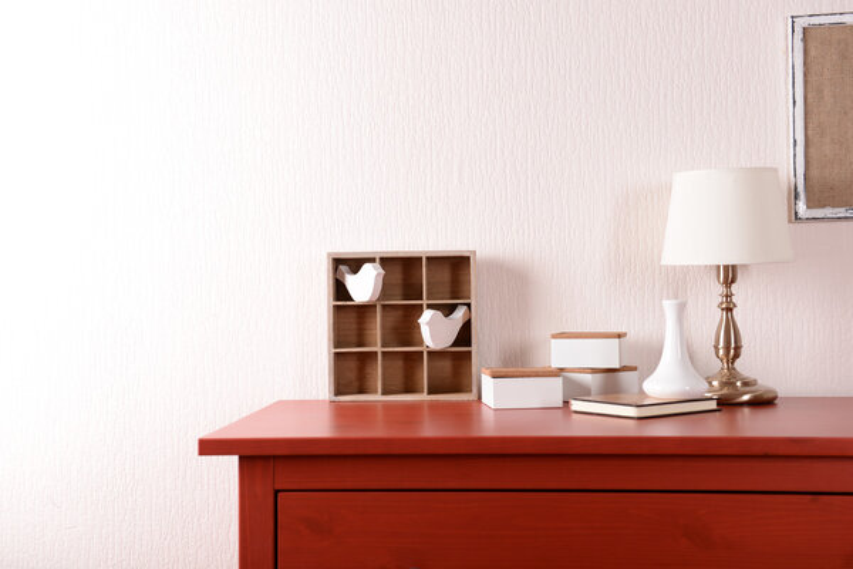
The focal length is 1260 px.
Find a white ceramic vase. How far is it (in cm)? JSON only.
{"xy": [674, 362], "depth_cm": 227.4}
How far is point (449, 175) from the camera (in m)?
2.514
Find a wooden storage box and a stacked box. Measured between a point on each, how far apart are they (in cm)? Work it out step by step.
Wooden storage box: at (395, 330), depth ≈ 249.2 cm
Stacked box: at (522, 387), depth ≈ 227.0 cm
Offset in the image plane ≈ 25.1 cm
Depth offset = 249.2 - 227.0 = 22.2 cm
Straight-line distance = √(offset in the image plane² + depth offset²) = √(25.1² + 22.2²) = 33.5 cm
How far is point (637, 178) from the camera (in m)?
2.489
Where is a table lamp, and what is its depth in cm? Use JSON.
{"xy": [730, 242], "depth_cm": 227.6}
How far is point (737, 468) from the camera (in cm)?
197.9
